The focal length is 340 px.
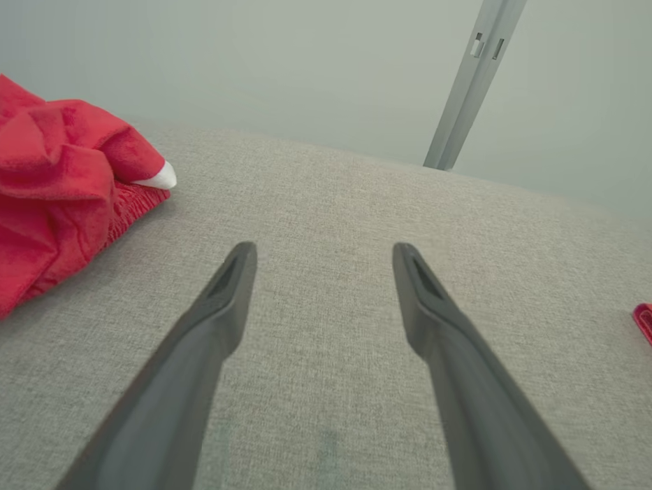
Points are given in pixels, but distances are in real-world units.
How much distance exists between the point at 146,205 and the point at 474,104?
656 mm

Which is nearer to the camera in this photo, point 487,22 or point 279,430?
point 279,430

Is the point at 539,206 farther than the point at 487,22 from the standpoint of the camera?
No

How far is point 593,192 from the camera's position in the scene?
769mm

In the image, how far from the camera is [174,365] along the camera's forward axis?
2.68 inches

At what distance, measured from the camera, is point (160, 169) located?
22.5 centimetres

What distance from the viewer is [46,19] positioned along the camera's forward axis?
1.979ft

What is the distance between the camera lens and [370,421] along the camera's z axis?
0.17m

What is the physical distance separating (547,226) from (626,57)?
1.720ft

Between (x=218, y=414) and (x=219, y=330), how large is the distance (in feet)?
0.33

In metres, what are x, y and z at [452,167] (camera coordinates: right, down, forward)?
(0.278, -0.171, 0.757)

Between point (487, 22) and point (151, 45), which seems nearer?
point (487, 22)

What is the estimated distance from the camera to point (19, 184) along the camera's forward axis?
0.14m

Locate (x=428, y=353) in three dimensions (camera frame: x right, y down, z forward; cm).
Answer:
(2.4, 2.5, 8.0)

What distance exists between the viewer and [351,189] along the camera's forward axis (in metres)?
0.33

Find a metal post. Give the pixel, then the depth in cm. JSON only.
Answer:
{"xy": [467, 85], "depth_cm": 64.6}

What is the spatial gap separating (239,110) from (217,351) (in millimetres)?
706

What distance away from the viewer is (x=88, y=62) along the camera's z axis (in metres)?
0.65
